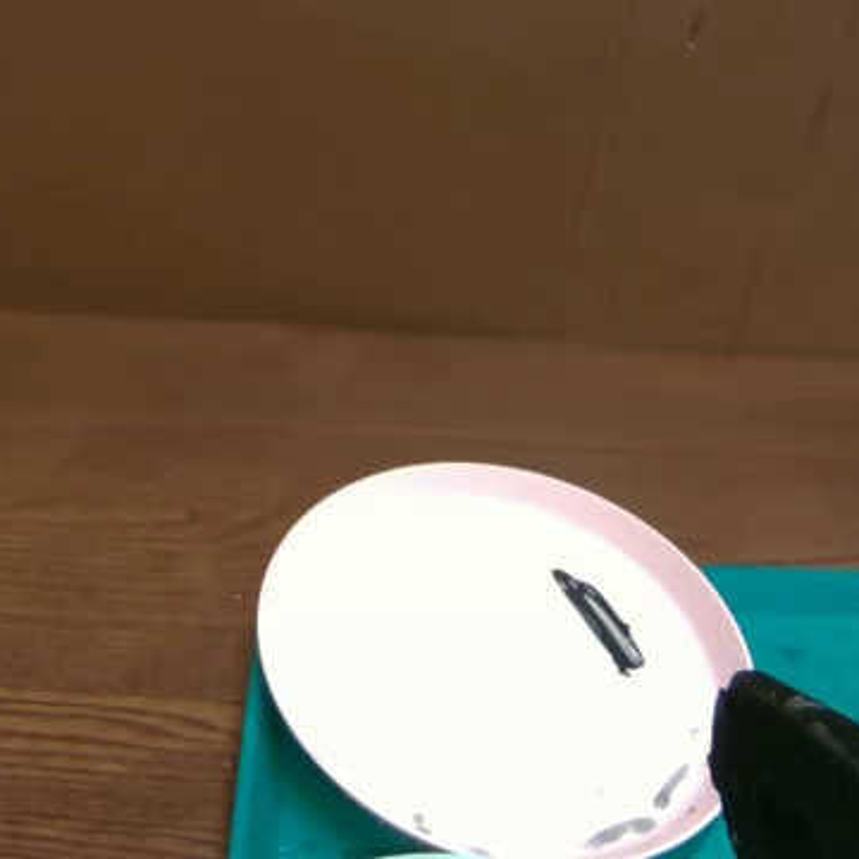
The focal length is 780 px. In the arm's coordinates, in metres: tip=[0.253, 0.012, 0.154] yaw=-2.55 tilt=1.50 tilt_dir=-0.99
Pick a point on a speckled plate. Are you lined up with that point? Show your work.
Speckled plate: pixel (504, 645)
Where the gripper would land if lowered straight down: below the image
Gap right in the image: about 0.077 m
Gap up in the image: about 0.164 m
Image right, in the arm's axes = (cos(yaw), sin(yaw)) = (cos(-2.55), sin(-2.55)) = (-0.830, -0.558)
Image up, in the arm's axes = (-sin(yaw), cos(yaw)) = (0.558, -0.830)
Move = gap right * image right + gap up * image up = 0.077 * (-0.830, -0.558) + 0.164 * (0.558, -0.830) = (0.028, -0.179) m
Goal = tip + move = (0.253, 0.012) + (0.028, -0.179) = (0.281, -0.167) m
Length of the move = sqrt(0.028^2 + (-0.179)^2) = 0.181 m
Lined up (within 0.02 m)? 0.181 >= 0.02, so no
